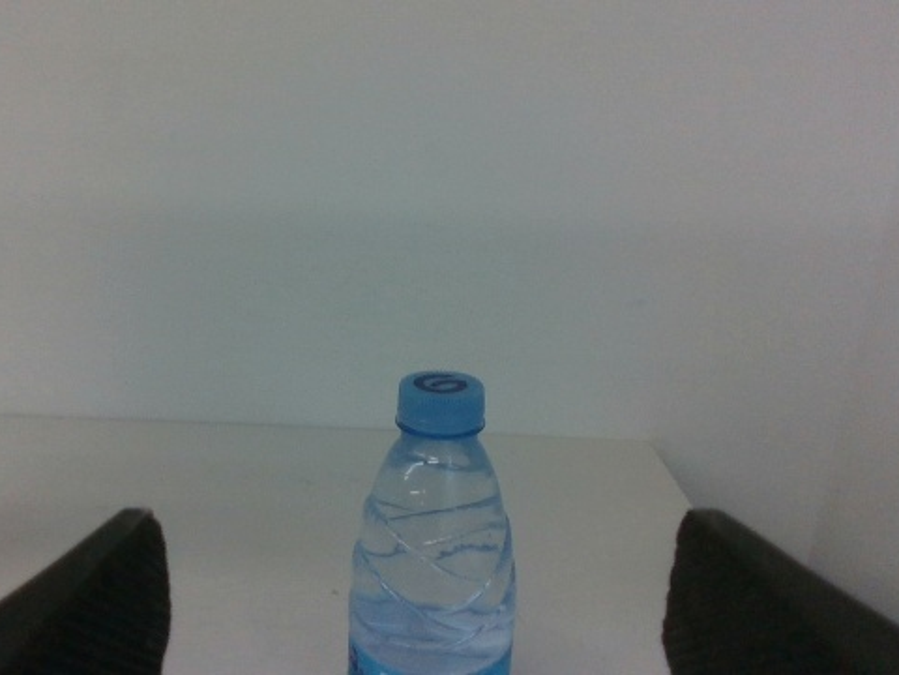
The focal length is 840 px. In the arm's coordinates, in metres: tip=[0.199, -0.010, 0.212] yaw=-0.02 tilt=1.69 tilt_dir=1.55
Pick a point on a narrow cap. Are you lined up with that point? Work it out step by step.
Narrow cap: at (441, 394)
Where the gripper would land if it went straight down: below the picture
Offset right in the picture ~ 0.014 m
Offset up in the picture ~ 0.179 m
Picture right, in the arm's axes = (cos(yaw), sin(yaw)) = (cos(-0.02), sin(-0.02)) = (1.000, -0.020)
Picture up, in the arm's axes = (-sin(yaw), cos(yaw)) = (0.020, 1.000)
Move = offset right * picture right + offset up * picture up = 0.014 * (1.000, -0.020) + 0.179 * (0.020, 1.000) = (0.018, 0.179) m
New position = tip + move = (0.199, -0.010) + (0.018, 0.179) = (0.217, 0.169) m
Length of the move = sqrt(0.018**2 + 0.179**2) = 0.180 m
Lined up (within 0.02 m)? 0.180 >= 0.02, so no
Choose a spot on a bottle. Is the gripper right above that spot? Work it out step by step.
Bottle: at (431, 561)
Where the gripper would land if it went straight down: below the picture
Offset right in the picture ~ 0.011 m
Offset up in the picture ~ 0.165 m
Picture right, in the arm's axes = (cos(yaw), sin(yaw)) = (cos(-0.02), sin(-0.02)) = (1.000, -0.020)
Picture up, in the arm's axes = (-sin(yaw), cos(yaw)) = (0.020, 1.000)
Move = offset right * picture right + offset up * picture up = 0.011 * (1.000, -0.020) + 0.165 * (0.020, 1.000) = (0.014, 0.165) m
New position = tip + move = (0.199, -0.010) + (0.014, 0.165) = (0.213, 0.155) m
Length of the move = sqrt(0.014**2 + 0.165**2) = 0.166 m
Lined up (within 0.02 m)? 0.166 >= 0.02, so no
